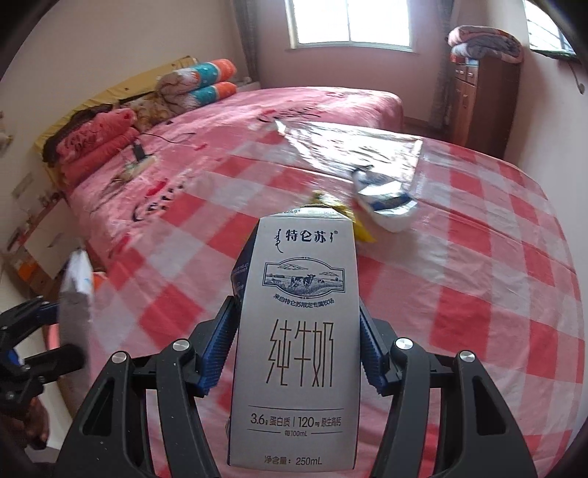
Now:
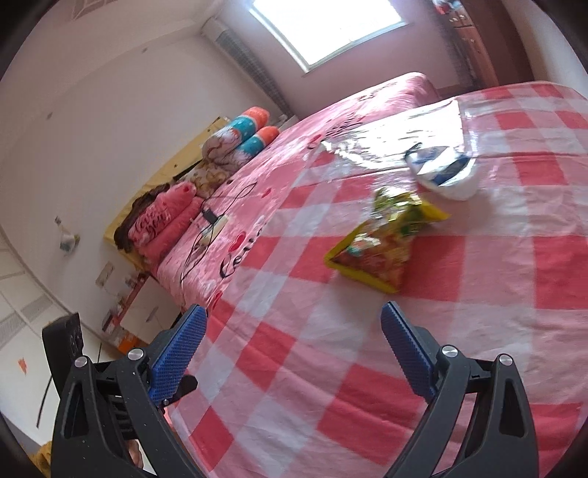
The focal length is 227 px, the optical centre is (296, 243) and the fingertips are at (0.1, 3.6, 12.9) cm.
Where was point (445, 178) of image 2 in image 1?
[383, 207]
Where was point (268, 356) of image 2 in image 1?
[172, 321]
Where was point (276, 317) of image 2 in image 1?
[185, 282]
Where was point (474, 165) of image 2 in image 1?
[414, 207]
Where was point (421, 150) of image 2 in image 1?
[370, 172]
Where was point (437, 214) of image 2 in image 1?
[364, 236]
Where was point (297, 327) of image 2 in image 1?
[205, 298]
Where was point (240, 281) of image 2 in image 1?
[155, 234]
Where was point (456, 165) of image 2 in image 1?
[398, 200]
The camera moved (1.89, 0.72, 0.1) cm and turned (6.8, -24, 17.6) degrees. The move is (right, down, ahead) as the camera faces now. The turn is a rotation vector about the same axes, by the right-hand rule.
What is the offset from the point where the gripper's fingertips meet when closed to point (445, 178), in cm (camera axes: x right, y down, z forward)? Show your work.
In image 1: (383, 207)
Lens distortion: too large to triangulate
Depth by eye ≈ 15.8 cm
Right of the camera ≈ 12.8 cm
Down from the camera ≈ -5.6 cm
From the fingertips = (right, down, depth) − fingertips = (12.8, -5.6, 15.8) − (0.1, 3.6, 12.9) = (12.7, -9.2, 2.9) cm
Between the fingers? no
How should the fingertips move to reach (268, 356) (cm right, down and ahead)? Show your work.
In image 1: (172, 321)
Lens distortion: too large to triangulate
Depth by eye ≈ 18.1 cm
Right of the camera ≈ -2.4 cm
Down from the camera ≈ 9.9 cm
From the fingertips = (right, down, depth) − fingertips = (-2.4, 9.9, 18.1) − (0.1, 3.6, 12.9) = (-2.5, 6.3, 5.2) cm
Between the fingers? no
